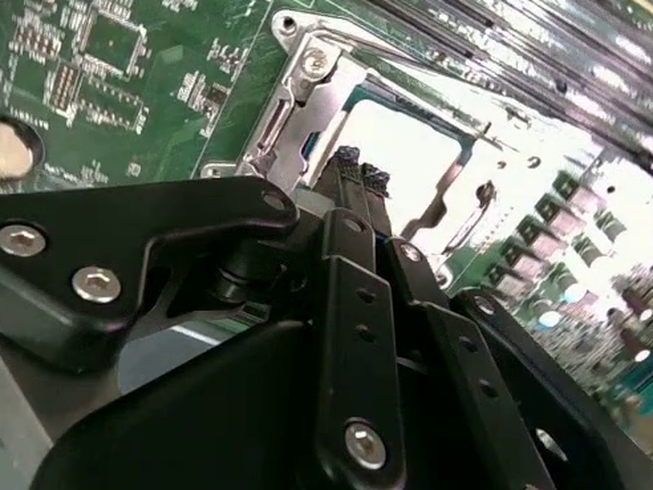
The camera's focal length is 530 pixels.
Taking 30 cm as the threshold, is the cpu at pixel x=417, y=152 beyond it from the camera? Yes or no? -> No.
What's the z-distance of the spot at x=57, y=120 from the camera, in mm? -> 169 mm.
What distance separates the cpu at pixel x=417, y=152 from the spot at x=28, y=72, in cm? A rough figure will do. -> 13 cm.
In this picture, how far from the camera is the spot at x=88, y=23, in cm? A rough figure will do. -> 15 cm.
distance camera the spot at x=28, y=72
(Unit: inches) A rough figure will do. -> 6 in.
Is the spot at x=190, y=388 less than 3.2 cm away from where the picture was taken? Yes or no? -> No.
